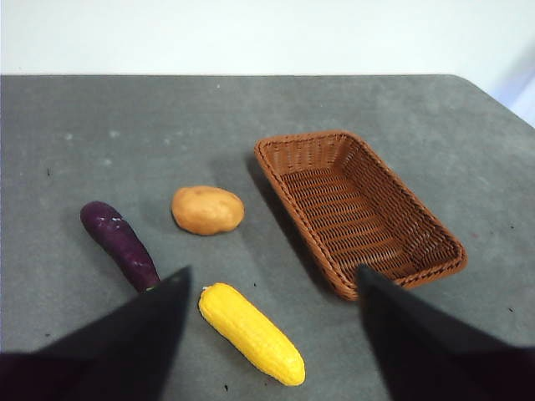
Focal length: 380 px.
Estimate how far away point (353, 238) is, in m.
0.535
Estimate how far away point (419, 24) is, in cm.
92.5
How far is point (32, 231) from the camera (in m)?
0.452
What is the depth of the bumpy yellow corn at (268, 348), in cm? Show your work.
Physical span ≈ 13.4 cm
Endpoints: (205, 289), (303, 381)
Apparent span = √((303 − 205)² + (381 − 289)²) = 134 px
Distance from the camera = focal length × physical span / apparent span = 380 × 13.4 / 134 = 38.0 cm
